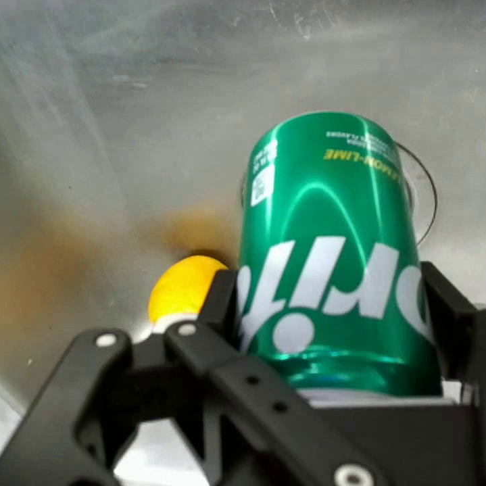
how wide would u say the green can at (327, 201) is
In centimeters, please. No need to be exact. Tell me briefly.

It's about 5 centimeters across.

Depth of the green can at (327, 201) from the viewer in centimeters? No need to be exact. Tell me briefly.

The green can at (327, 201) sits about 13 centimeters away.

